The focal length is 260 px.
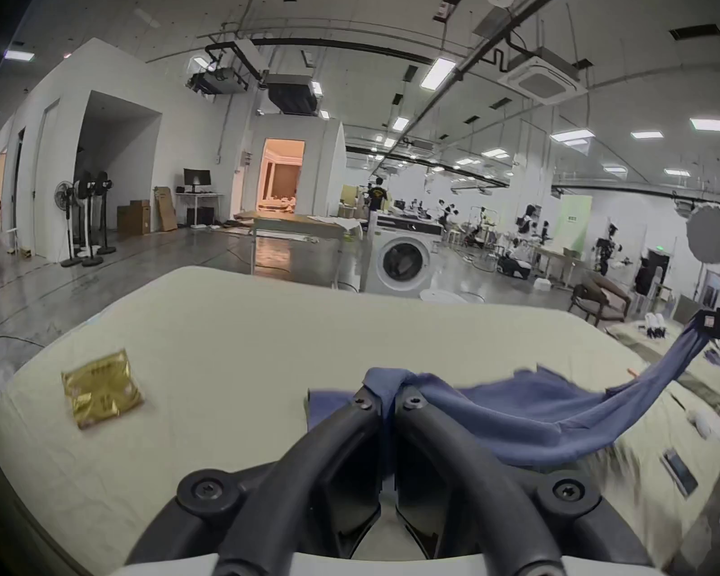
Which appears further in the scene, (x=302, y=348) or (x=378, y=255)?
(x=378, y=255)

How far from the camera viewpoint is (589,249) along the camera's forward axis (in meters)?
3.76

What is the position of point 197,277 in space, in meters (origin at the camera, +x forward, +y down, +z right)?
(0.872, -0.032, -0.633)

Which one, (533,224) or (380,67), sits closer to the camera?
(533,224)

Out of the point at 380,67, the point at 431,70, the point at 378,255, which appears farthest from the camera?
the point at 380,67

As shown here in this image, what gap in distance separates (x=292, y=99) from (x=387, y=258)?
17.017 ft

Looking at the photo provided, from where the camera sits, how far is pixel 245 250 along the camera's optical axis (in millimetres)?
3669

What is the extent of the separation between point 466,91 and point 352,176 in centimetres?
471.4

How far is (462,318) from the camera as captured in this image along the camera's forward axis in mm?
891

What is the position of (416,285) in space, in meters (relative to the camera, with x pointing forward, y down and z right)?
(2.195, -0.020, 0.489)

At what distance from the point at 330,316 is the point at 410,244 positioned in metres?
1.50

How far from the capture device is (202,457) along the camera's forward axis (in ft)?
0.89

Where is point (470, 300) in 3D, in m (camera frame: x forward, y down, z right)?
(2.877, 0.165, 1.325)

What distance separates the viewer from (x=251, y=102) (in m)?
4.91

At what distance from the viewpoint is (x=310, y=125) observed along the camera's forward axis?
19.070 ft

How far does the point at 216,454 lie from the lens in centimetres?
28.6

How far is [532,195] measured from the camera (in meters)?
5.82

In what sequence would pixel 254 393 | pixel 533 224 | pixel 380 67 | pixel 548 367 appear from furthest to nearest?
pixel 380 67 → pixel 533 224 → pixel 548 367 → pixel 254 393

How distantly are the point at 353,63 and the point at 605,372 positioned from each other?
872.1 centimetres

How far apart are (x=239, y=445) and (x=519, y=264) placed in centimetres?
529.5

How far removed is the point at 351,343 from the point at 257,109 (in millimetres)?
7290

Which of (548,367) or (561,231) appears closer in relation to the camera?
(548,367)

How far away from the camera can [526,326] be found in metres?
0.87
